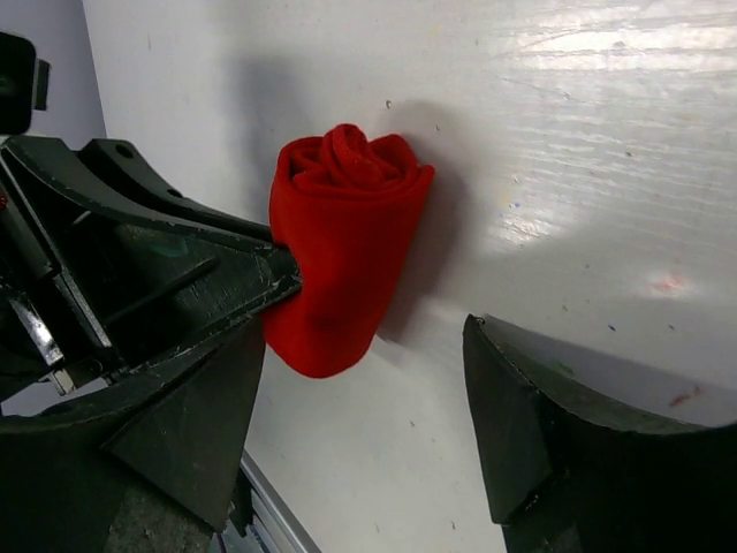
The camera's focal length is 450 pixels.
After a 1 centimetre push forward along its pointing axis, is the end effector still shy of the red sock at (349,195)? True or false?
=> True.
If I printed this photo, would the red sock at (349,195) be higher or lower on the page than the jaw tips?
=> Higher.
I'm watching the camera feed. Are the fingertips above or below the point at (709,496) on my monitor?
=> Above.
